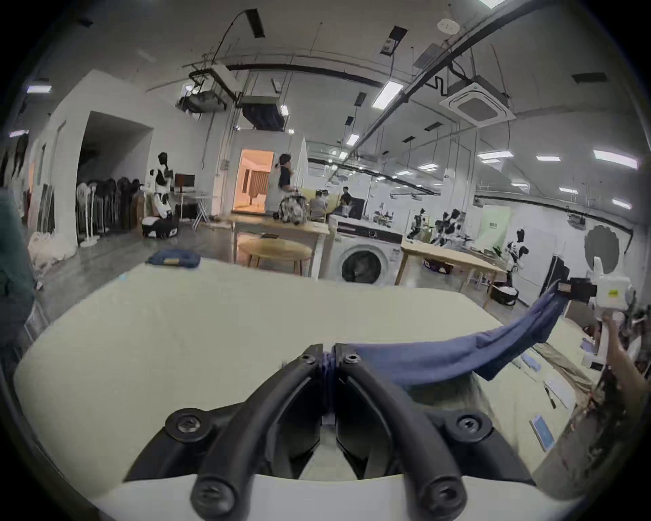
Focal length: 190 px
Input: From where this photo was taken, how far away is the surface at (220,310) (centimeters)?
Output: 57.6 cm
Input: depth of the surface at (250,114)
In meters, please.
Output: 4.083 m
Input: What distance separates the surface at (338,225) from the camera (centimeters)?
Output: 149.0 cm
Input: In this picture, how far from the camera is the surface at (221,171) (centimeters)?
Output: 507.7 cm
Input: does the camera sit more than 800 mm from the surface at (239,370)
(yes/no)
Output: no
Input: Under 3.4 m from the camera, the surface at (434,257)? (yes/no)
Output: yes
